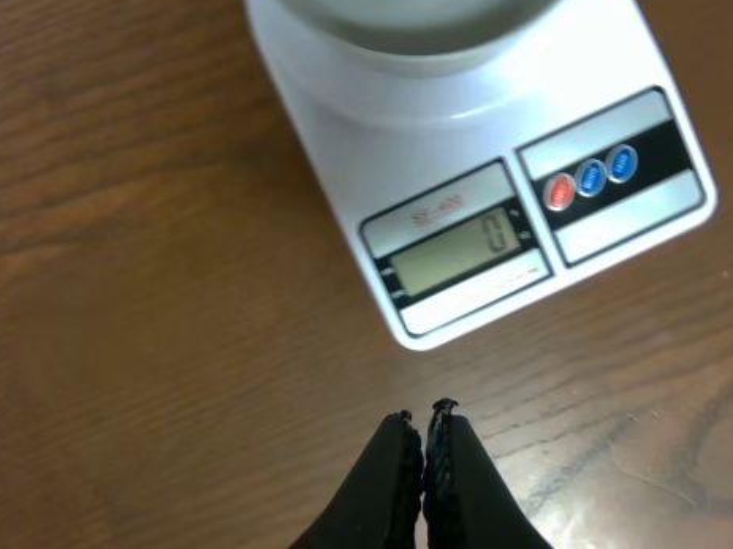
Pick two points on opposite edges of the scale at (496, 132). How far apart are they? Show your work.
Physical size ≈ 15.1 cm
Edges: (317, 173), (644, 25)
Size in pixels = √((644 - 317)² + (173 - 25)²) = 359 px
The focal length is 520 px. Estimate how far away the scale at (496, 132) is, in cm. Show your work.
Depth = focal length × physical size / size in pixels = 520 × 15.1 / 359 = 21.9 cm
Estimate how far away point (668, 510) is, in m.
0.230
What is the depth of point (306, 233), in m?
0.237
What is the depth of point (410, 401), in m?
0.234
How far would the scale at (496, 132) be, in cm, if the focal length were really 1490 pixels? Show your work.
Depth = focal length × physical size / size in pixels = 1490 × 15.1 / 359 = 62.7 cm
